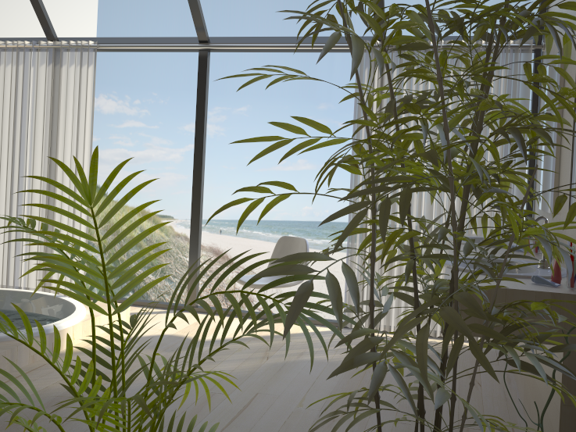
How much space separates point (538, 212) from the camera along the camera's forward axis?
454 cm

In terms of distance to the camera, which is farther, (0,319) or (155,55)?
(155,55)

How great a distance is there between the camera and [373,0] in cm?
136

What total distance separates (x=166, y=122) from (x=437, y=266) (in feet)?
46.6

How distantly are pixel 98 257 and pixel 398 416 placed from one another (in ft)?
40.5

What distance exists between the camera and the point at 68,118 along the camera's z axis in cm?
552

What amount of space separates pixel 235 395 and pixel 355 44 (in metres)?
2.71

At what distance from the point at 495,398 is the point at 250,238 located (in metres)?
12.1

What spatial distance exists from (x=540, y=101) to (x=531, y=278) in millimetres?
2545

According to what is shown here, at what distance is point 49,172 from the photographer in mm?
5584

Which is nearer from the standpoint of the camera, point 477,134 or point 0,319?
point 477,134

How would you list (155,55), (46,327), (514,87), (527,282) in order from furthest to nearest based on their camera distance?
(155,55)
(514,87)
(46,327)
(527,282)

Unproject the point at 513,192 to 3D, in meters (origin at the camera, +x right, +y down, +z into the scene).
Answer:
(1.53, -0.16, 4.74)

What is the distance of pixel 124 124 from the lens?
14.8 m

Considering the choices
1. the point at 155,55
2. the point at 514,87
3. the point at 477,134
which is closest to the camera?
the point at 477,134

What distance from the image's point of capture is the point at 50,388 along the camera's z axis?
346 centimetres

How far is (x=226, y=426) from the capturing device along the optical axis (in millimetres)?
3096

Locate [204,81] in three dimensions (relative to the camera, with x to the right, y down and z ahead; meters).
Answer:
(-0.65, -1.05, 5.35)

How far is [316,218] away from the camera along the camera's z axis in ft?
51.2

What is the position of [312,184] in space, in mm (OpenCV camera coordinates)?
(542, -708, 15552)

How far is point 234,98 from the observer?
15.4 metres

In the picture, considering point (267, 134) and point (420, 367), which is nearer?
point (420, 367)

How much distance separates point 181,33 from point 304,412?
13.0m
